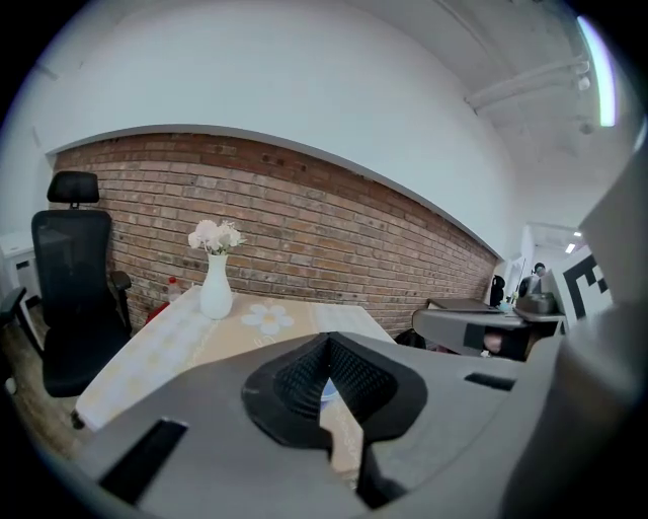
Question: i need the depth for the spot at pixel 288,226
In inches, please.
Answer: Depth: 29.6 in.

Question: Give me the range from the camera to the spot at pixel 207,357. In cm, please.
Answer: I'd say 26.5 cm.

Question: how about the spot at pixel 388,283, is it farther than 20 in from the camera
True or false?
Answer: True

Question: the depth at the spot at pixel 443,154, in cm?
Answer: It's 76.4 cm away.

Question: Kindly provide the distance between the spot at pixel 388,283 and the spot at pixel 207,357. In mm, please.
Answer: Straight line: 1036 mm.

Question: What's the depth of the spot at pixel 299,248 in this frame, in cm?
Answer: Around 79.2 cm.

